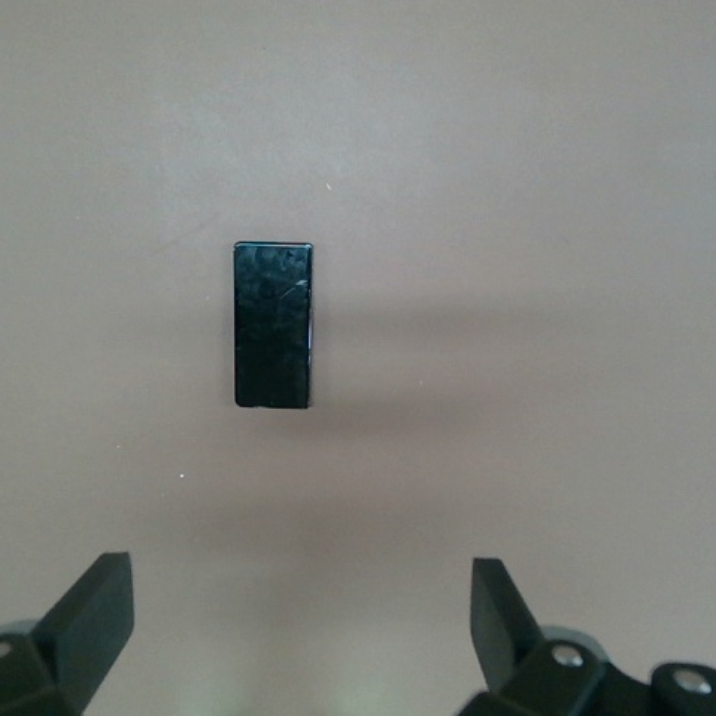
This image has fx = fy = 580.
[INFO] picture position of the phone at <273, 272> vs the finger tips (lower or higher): higher
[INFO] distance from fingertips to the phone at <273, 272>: 39 cm
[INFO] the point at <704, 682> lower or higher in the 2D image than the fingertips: lower
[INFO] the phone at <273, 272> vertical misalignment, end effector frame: 10 cm up
